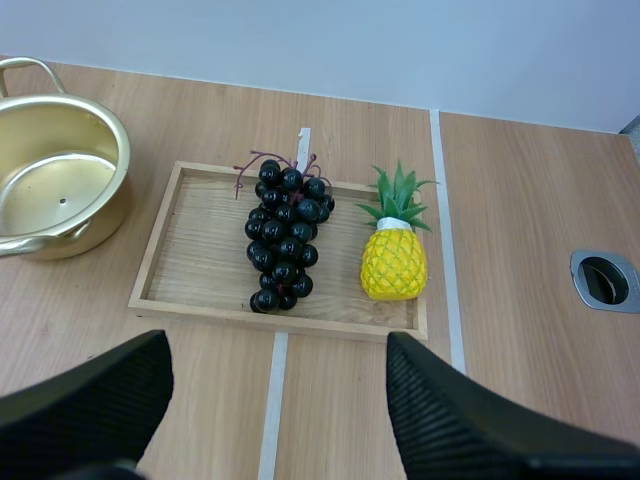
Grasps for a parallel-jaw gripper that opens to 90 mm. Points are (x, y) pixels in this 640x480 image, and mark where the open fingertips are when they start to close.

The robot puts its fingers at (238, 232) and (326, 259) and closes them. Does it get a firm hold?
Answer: Yes

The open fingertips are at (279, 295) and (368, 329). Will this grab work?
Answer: No

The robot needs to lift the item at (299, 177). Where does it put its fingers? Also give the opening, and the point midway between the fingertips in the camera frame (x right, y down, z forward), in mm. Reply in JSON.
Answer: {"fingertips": [[233, 237], [327, 250]], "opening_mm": 88, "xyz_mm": [-39, 0, 363]}

